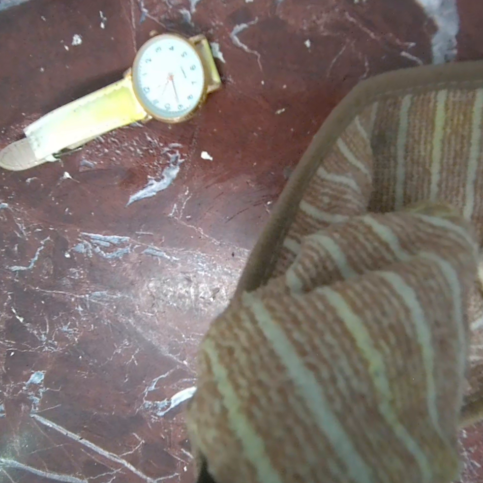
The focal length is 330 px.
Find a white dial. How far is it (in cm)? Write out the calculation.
Position in the image: (167, 65)
Edges: (136, 93), (201, 61)
Apparent size = √((201 - 136)² + (93 - 61)²) = 72 px
Real size ≈ 2.9 cm
Distance from the camera = focal length × real size / apparent size = 330 × 2.9 / 72 = 13.3 cm
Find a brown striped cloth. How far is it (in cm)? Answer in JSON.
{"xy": [443, 159], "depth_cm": 13.7}
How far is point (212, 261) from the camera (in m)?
0.164
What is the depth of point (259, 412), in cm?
6.4
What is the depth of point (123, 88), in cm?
13.9
